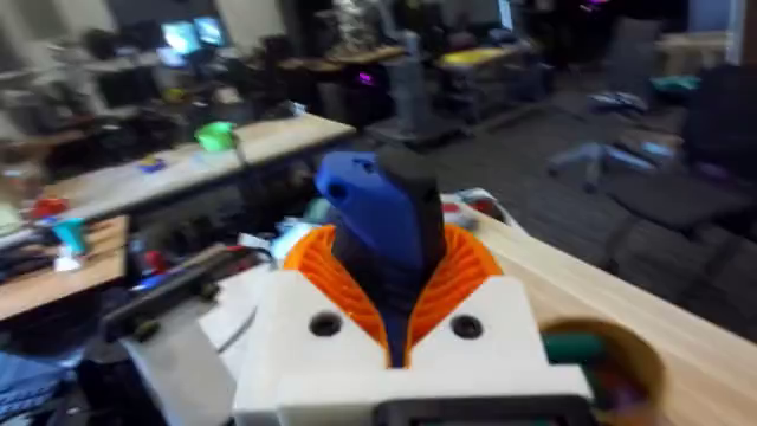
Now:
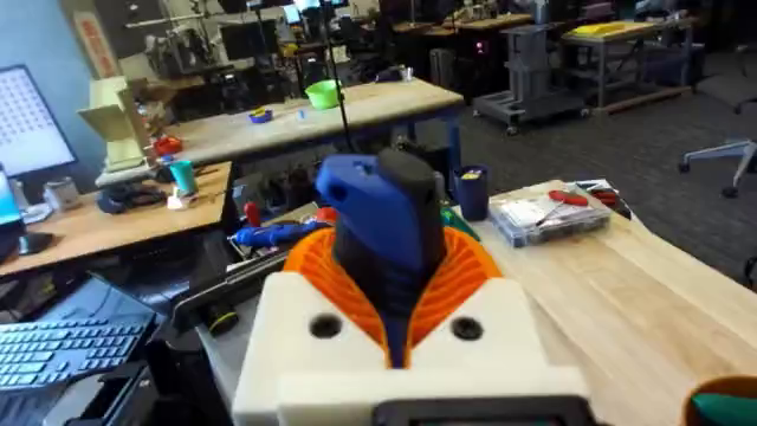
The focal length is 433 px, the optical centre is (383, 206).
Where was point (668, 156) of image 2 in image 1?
[538, 163]
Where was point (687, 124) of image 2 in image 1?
[549, 133]
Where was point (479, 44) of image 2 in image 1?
[364, 76]
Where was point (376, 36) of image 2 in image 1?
[264, 75]
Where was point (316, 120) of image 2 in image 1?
[212, 163]
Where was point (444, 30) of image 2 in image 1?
[329, 65]
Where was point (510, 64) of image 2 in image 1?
[394, 93]
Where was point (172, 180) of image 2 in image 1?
[58, 241]
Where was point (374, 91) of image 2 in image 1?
[267, 129]
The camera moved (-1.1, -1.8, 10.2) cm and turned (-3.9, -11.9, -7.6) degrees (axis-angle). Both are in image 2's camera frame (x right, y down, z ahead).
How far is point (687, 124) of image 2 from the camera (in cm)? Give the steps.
Same point in image 1: (549, 133)
Lens distortion: small
With the camera's turn undone = (549, 133) rotated by (3.9, 11.9, 7.6) degrees = (678, 124)
Parallax in x = 678 - 687 = -9 px, too small to triangulate
Estimated depth ≈ 341.7 cm
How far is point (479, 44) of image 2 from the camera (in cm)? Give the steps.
Same point in image 1: (364, 76)
Lens distortion: small
With the camera's turn undone = (364, 76) rotated by (3.9, 11.9, 7.6) degrees = (475, 45)
Parallax in x = 475 - 479 = -4 px, too small to triangulate
Estimated depth ≈ 439.1 cm
